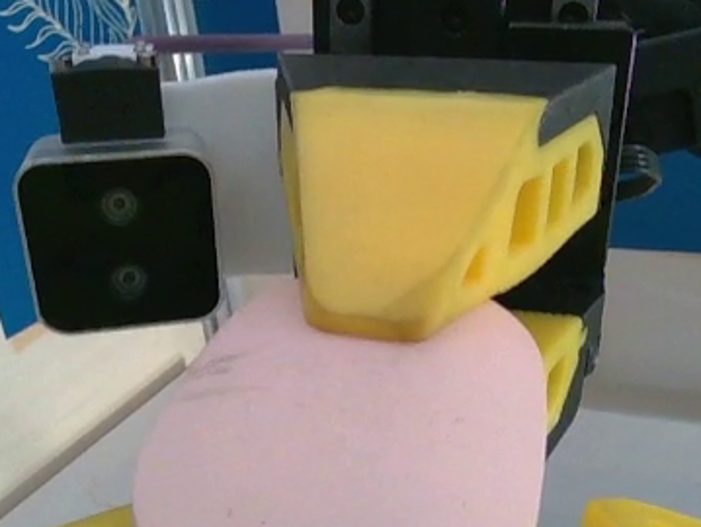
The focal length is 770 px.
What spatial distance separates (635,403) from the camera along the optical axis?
0.746 meters

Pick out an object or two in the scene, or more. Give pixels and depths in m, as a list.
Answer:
- pink case (338,508): 0.068 m

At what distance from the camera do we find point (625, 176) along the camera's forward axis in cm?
20.3

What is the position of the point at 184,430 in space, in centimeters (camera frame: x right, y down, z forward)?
(-1.6, 1.6, 7.6)

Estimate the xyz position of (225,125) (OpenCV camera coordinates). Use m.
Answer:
(-0.029, -0.033, 0.182)

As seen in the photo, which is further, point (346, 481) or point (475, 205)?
point (475, 205)

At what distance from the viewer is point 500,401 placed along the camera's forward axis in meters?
0.080

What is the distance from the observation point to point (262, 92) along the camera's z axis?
0.180 meters

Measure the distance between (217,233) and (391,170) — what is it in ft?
0.311

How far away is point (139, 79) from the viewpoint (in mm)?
169

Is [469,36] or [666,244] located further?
[666,244]

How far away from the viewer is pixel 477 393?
8.1cm

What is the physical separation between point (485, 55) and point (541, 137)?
0.184 feet

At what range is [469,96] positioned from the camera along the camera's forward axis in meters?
0.099

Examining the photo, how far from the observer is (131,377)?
0.804m

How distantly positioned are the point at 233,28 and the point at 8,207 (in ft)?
0.949

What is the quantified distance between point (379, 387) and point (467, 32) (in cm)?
9.3
